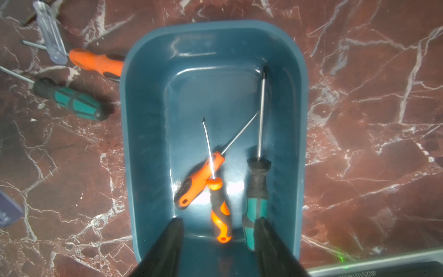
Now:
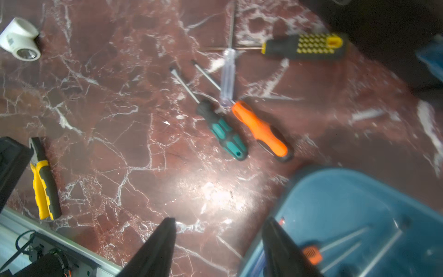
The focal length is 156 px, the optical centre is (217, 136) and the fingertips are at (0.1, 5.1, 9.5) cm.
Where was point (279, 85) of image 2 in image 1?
[107, 15]
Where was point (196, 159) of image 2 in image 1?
[79, 138]
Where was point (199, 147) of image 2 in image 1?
[75, 124]
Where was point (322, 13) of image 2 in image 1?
out of view
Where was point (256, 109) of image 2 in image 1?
[98, 50]
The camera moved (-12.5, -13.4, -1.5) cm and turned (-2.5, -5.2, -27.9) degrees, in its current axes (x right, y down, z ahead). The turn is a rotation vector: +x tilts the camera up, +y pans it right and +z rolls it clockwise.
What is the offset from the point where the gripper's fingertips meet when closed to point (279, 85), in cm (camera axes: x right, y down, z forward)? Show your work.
Match in image 1: (107, 15)
Lens distortion: small
With the camera's turn undone = (107, 15) rotated by (2.5, 5.2, 27.9) degrees = (192, -26)
Disparity in y = -26 - 85 = -111 px
Pixels from centre = -26 - 136 = -162 px
Depth = (focal length × move down - pixels from centre × move ahead) / disparity = (156 × (-13.4) - (-162) × (-1.5)) / (-111) = (-2090.4 - 243) / (-111) = -2333.4 / (-111) = 21.0 cm
Right of the camera ≈ 8.3 cm
Down from the camera ≈ -6.4 cm
Offset = (right, down, depth) - fingertips = (8.3, -6.4, 21.0) - (0.1, 5.1, 9.5) = (8.2, -11.5, 11.5) cm
Between the fingers? no
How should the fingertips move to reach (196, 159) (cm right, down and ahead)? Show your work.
Match in image 1: (79, 138)
Lens distortion: small
With the camera's turn undone = (79, 138) rotated by (2.5, 5.2, 27.9) degrees = (116, 74)
Disparity in y = 74 - 159 = -85 px
Pixels from centre = 74 - 136 = -62 px
Depth = (focal length × move down - pixels from centre × move ahead) / disparity = (156 × (-13.4) - (-62) × (-1.5)) / (-85) = (-2090.4 - 93) / (-85) = -2183.4 / (-85) = 25.7 cm
Right of the camera ≈ -3.5 cm
Down from the camera ≈ 3.5 cm
Offset = (right, down, depth) - fingertips = (-3.5, 3.5, 25.7) - (0.1, 5.1, 9.5) = (-3.6, -1.6, 16.2) cm
Between the fingers? no
